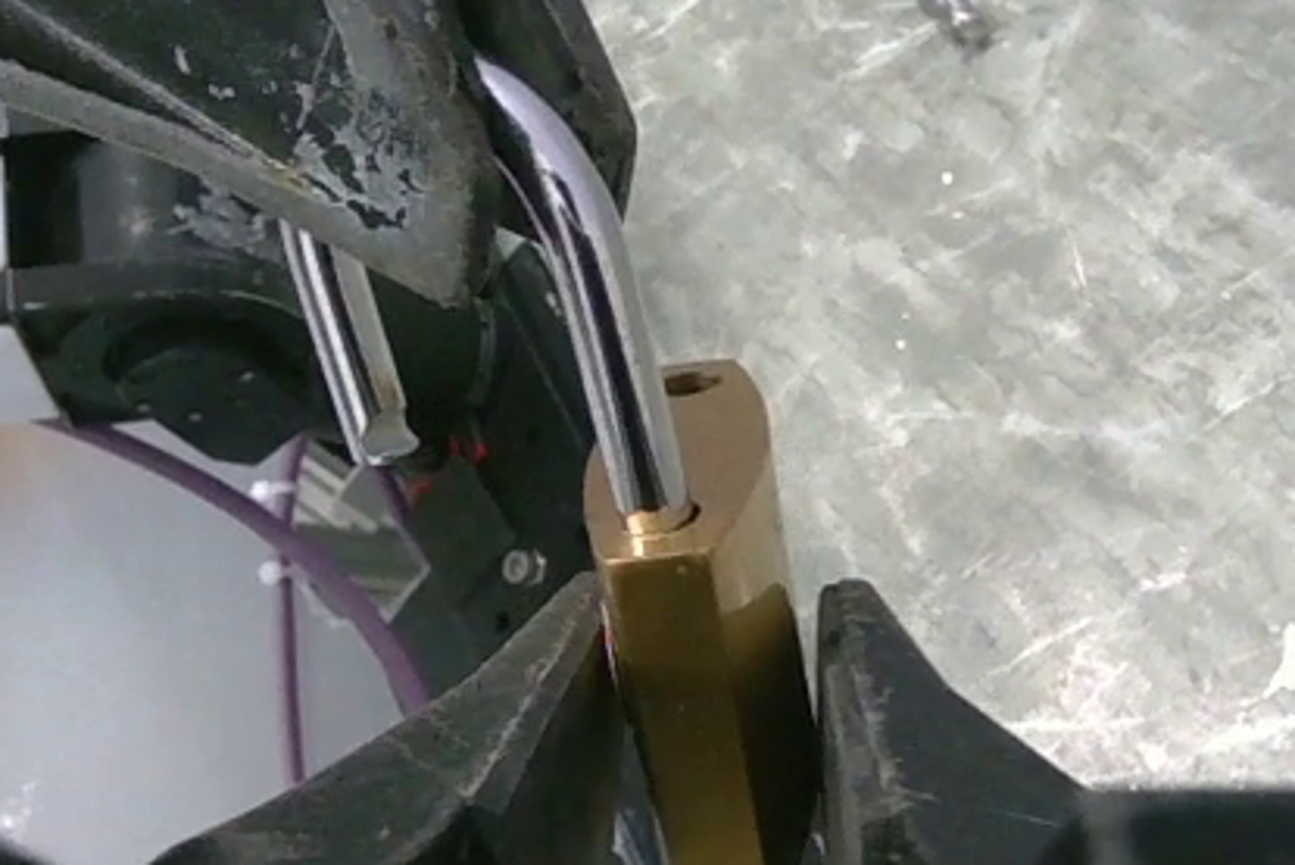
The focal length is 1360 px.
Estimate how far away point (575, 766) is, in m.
0.114
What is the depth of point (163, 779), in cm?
52.6
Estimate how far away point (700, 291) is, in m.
0.399
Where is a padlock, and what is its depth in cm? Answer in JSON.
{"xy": [684, 504], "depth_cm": 11.7}
